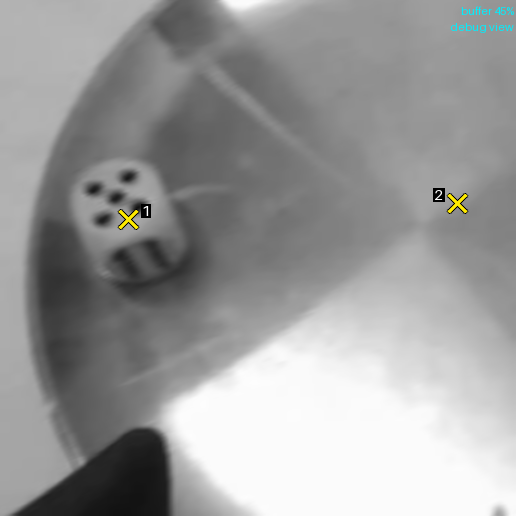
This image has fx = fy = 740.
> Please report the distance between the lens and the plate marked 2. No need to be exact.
25 centimetres.
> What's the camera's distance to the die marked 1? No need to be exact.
23 centimetres.
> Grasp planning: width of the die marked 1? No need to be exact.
3 centimetres.
